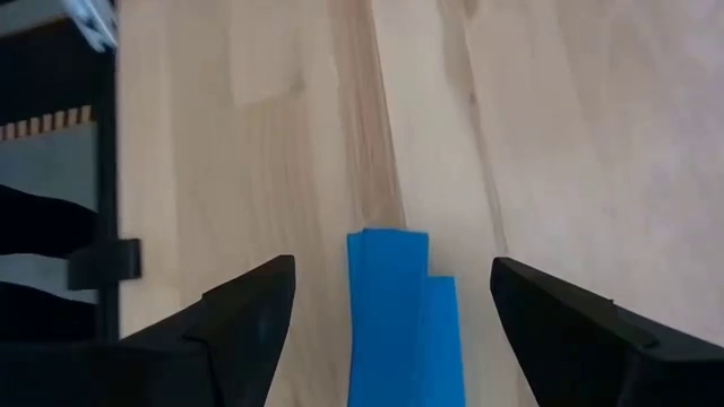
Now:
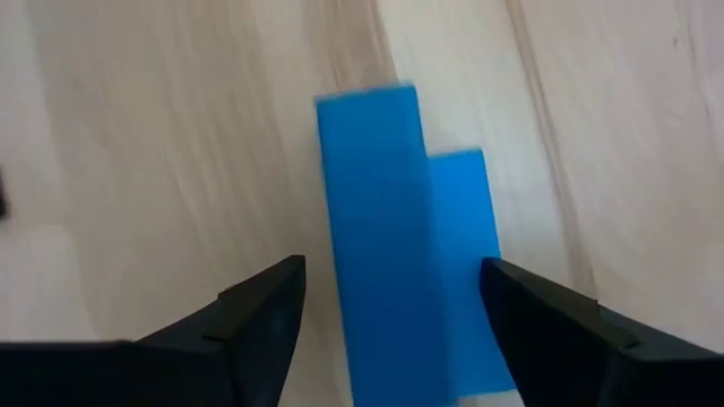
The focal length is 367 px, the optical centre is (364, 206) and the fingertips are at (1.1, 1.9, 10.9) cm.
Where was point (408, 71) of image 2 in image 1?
[414, 218]
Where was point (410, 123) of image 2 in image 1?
[420, 258]
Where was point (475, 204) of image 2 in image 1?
[452, 315]
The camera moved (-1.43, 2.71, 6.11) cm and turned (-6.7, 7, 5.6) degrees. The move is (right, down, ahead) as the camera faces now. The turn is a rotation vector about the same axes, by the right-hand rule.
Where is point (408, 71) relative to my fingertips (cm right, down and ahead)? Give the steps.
Same point in image 1: (414, 218)
Lens distortion: small
Without the rotation = (414, 218) rotated by (6.7, -7, -5.6) degrees = (368, 172)
Shift in y = 172 − 71 = 101 px
Pixels from centre = 172 − 206 = -34 px
Depth = (focal length × move down − pixels from centre × move ahead) ÷ shift = (367 × 2.71 − (-34) × 6.11) ÷ 101 = (994.57 − (-207.74)) ÷ 101 = 1202.31 ÷ 101 = 11.9 cm
Right of the camera = (x − centre x) × depth ÷ focal length = (408 − 364) × 11.9 ÷ 367 = 1.4 cm
Down from the camera = (y − centre y) × depth ÷ focal length = (71 − 206) × 11.9 ÷ 367 = -4.4 cm
From the fingertips = (right, down, depth) − fingertips = (1.4, -4.4, 11.9) − (1.1, 1.9, 10.9) = (0.3, -6.3, 1.0) cm
Between the fingers? no
